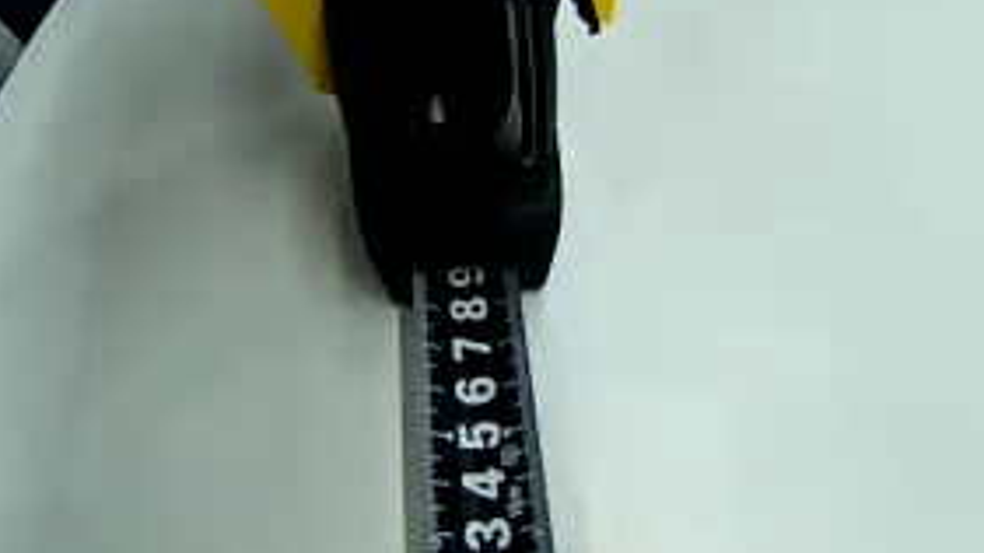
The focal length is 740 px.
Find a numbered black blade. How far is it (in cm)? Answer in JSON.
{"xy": [481, 551], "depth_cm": 11.9}
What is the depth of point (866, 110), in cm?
21.2
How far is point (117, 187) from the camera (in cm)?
20.6
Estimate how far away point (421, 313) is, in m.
0.157
